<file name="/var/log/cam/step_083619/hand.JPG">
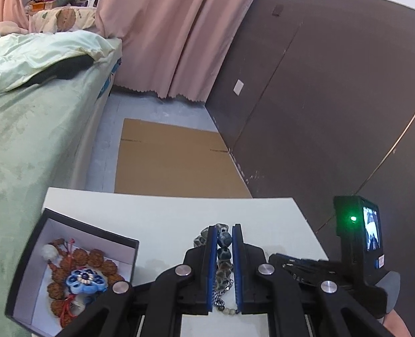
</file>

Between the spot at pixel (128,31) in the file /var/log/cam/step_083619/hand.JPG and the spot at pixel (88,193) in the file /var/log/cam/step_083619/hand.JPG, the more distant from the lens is the spot at pixel (128,31) in the file /var/log/cam/step_083619/hand.JPG.
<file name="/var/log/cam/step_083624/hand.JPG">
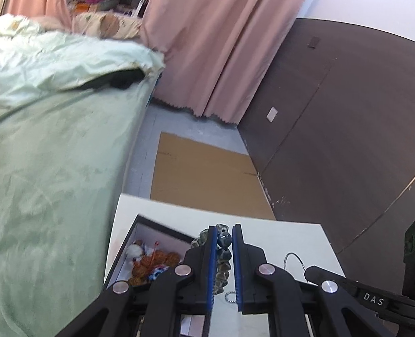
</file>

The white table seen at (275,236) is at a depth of 37 centimetres.
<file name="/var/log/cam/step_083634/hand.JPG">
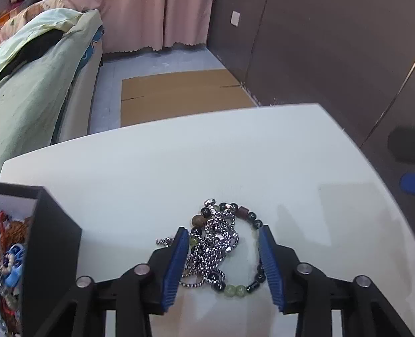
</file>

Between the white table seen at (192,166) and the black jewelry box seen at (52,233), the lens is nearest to the black jewelry box.
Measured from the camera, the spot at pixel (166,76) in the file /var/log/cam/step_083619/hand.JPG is 145 centimetres away.
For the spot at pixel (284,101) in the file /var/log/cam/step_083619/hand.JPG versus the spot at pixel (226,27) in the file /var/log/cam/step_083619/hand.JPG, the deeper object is the spot at pixel (226,27) in the file /var/log/cam/step_083619/hand.JPG.
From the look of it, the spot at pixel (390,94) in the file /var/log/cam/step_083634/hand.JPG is 37 centimetres from the camera.
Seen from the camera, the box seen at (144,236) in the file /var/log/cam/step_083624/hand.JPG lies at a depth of 24 centimetres.
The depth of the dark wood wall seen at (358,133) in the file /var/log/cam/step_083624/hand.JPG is 71 centimetres.
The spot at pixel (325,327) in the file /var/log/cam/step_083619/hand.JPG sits 4 centimetres from the camera.
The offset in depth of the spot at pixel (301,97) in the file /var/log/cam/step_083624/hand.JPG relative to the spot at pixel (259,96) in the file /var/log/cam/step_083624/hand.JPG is -51 centimetres.
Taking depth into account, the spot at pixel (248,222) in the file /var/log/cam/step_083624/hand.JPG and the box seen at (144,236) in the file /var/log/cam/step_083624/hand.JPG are 21 centimetres apart.
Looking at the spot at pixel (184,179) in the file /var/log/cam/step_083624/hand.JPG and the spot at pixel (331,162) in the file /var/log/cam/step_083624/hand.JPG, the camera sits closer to the spot at pixel (331,162) in the file /var/log/cam/step_083624/hand.JPG.
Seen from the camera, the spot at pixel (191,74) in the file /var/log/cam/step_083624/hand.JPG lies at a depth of 149 centimetres.
